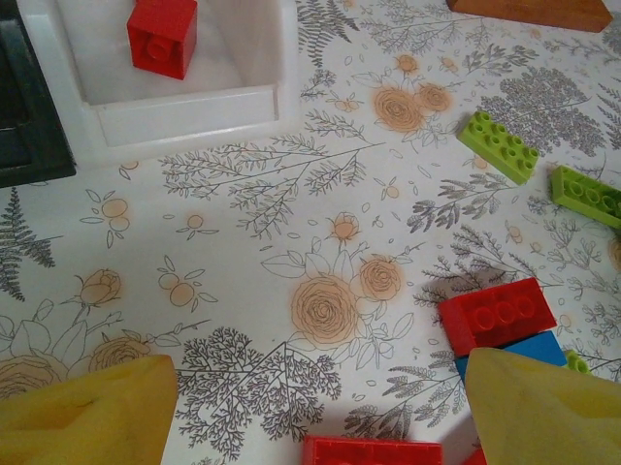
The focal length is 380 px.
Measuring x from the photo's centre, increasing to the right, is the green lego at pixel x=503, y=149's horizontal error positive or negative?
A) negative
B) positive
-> B
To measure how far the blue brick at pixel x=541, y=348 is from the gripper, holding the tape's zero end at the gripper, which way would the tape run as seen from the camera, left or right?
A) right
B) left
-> A
